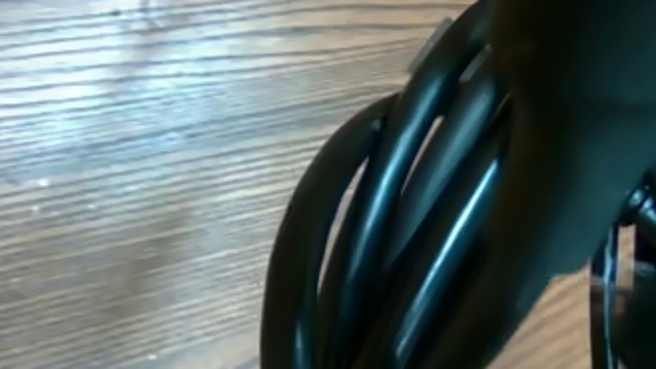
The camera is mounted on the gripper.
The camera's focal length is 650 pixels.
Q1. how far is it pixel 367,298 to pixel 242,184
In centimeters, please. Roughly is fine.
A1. Roughly 20 centimeters.

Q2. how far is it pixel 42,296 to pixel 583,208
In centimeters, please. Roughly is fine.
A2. Roughly 23 centimeters.

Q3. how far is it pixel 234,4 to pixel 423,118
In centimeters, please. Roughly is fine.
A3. Roughly 22 centimeters.

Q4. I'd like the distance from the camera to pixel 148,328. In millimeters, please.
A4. Roughly 262 millimeters.

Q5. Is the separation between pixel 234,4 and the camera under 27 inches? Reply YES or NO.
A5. YES

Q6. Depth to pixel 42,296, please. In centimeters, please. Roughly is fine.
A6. Around 25 centimeters.

